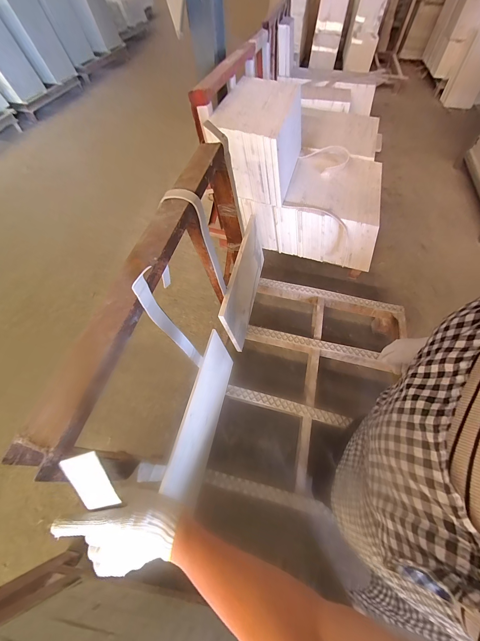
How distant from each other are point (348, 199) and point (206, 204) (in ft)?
3.62

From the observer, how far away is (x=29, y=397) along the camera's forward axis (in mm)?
1159

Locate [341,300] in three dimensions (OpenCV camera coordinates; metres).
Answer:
(0.536, -0.108, 1.280)

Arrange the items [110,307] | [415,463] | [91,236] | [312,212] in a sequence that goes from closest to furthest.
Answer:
[415,463] → [110,307] → [312,212] → [91,236]

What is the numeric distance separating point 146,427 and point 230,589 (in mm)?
983

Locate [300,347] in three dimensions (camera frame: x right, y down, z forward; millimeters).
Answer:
(291, 129, 1166)

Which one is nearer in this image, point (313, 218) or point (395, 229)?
point (313, 218)

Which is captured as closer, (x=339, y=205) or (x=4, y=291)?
(x=339, y=205)

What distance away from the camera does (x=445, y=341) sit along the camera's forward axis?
228 mm

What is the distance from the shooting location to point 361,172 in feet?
4.42

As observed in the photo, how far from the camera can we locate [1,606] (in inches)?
22.74

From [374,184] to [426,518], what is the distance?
4.959ft

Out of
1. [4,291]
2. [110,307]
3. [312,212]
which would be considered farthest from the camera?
[4,291]

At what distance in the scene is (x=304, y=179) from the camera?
1.33 meters

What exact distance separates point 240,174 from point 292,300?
0.69 meters

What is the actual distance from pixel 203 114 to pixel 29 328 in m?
1.41

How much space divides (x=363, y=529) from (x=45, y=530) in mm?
1155

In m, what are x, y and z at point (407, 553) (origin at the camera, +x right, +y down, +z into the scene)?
(0.124, 0.171, 0.179)

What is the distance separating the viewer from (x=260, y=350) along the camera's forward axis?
1.27m

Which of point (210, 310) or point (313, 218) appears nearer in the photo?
point (313, 218)

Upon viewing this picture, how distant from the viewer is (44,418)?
37.1 centimetres

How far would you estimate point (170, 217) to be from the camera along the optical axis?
60.4 centimetres

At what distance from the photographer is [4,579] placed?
2.775 ft
